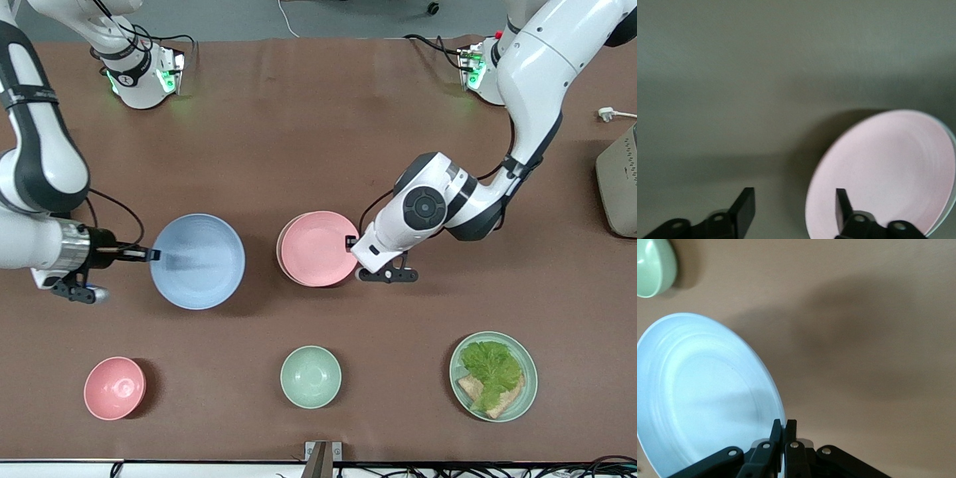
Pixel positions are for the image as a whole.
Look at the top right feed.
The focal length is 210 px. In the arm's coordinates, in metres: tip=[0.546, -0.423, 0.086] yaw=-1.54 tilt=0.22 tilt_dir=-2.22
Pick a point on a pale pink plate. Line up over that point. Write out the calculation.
Pale pink plate: pixel (887, 174)
Where the gripper would land: (786, 165)
Offset right in the image ≈ 0.119 m
Offset up in the image ≈ -0.016 m
Image right, in the arm's axes = (cos(yaw), sin(yaw)) = (cos(-1.54), sin(-1.54)) = (0.031, -1.000)
Image up, in the arm's axes = (-sin(yaw), cos(yaw)) = (1.000, 0.031)
Move = offset right × image right + offset up × image up = 0.119 × (0.031, -1.000) + (-0.016) × (1.000, 0.031) = (-0.012, -0.119) m
New position = tip + move = (0.546, -0.423) + (-0.012, -0.119) = (0.534, -0.542) m
Distance to move = √((-0.012)² + (-0.119)²) = 0.120 m
Lined up already (within 0.02 m)? 0.120 ≥ 0.02, so no
